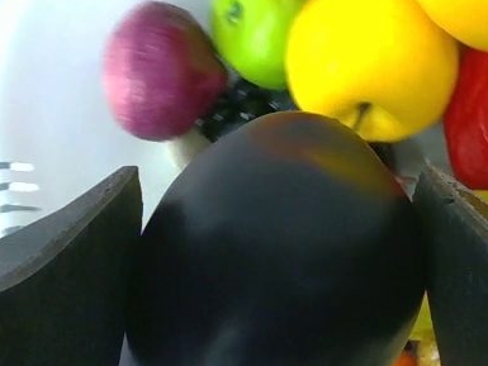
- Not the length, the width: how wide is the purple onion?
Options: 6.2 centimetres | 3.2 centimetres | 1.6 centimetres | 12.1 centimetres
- 6.2 centimetres
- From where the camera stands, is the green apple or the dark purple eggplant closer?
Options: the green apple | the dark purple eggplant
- the dark purple eggplant
